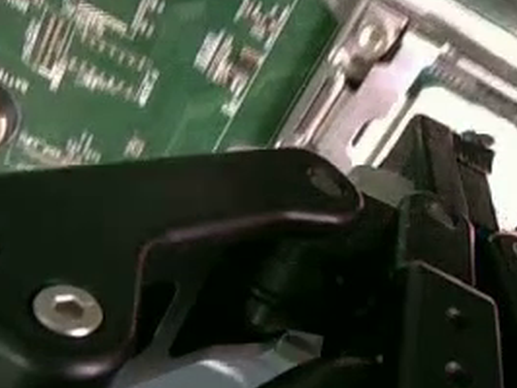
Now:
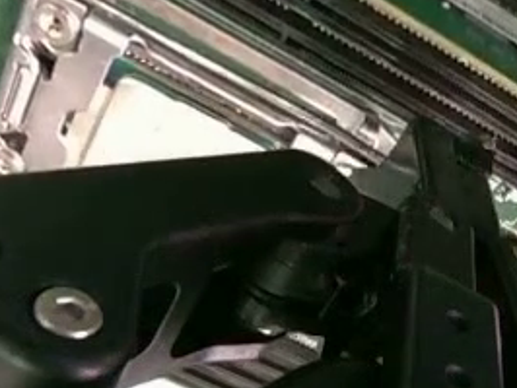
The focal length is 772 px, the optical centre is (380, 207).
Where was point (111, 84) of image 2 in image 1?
[413, 93]
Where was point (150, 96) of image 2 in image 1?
[447, 102]
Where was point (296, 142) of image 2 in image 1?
out of view
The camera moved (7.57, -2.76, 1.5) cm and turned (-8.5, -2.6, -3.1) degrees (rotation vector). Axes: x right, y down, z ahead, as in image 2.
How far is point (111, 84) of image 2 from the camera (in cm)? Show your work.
Same point in image 1: (413, 93)
Lens distortion: small
Without the rotation = (413, 93) rotated by (8.5, 2.6, 3.1) degrees = (459, -25)
Parallax in x = 459 − 111 = 348 px
Pixels from centre = 459 − 380 = 79 px
Depth = (focal length × move right − pixels from centre × move ahead) / parallax = (772 × 7.57 − 79 × 1.5) / 348 = (5844.04 − 118.5) / 348 = 5725.54 / 348 = 16.5 cm
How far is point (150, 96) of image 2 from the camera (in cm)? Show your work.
Same point in image 1: (447, 102)
Lens distortion: small
Without the rotation = (447, 102) rotated by (8.5, 2.6, 3.1) degrees = (494, -14)
Parallax in x = 494 − 150 = 344 px
Pixels from centre = 494 − 380 = 114 px
Depth = (focal length × move right − pixels from centre × move ahead) / parallax = (772 × 7.57 − 114 × 1.5) / 344 = (5844.04 − 171) / 344 = 5673.04 / 344 = 16.5 cm
